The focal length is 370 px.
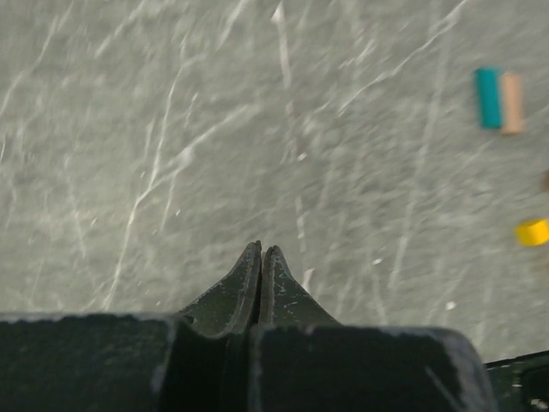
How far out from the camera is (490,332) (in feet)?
1.421

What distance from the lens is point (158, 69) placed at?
1.248 feet

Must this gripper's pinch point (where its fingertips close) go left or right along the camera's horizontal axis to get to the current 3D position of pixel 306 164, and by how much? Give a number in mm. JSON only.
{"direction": "right", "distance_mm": 38}

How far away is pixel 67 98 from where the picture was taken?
359 mm

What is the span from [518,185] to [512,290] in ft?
0.435

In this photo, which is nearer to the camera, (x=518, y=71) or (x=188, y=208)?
(x=188, y=208)

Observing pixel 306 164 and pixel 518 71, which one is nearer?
pixel 306 164

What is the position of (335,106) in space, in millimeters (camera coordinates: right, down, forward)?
(70, -113, 419)

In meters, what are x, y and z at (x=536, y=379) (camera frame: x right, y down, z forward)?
(0.315, 0.209, 0.432)

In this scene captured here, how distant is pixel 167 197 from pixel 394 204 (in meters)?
0.249

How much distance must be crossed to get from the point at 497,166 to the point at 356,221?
8.18 inches

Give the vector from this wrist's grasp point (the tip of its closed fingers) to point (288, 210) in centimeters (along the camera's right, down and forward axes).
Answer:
(1.8, -1.3, 24.6)

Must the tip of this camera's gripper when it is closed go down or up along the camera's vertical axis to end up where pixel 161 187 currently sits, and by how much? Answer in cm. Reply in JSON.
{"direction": "up", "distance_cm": 3.7}

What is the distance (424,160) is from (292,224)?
0.181 m

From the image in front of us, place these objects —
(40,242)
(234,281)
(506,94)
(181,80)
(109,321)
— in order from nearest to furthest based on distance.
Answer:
(109,321) → (234,281) → (40,242) → (181,80) → (506,94)

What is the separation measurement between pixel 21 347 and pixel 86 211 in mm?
355

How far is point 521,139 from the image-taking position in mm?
472

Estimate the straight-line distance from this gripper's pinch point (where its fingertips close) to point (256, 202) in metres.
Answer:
0.241

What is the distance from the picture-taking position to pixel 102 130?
1.190 feet

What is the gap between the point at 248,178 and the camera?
389 mm

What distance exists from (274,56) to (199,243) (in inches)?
8.65

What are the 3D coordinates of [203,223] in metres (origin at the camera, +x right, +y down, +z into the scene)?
(-0.071, 0.018, 0.375)

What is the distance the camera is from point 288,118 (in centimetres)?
40.6

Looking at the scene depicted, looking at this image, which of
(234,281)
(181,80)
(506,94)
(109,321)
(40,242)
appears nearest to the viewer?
(109,321)

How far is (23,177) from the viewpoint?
0.344 m

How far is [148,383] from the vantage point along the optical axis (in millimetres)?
31

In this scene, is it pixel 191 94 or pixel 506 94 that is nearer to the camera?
pixel 191 94
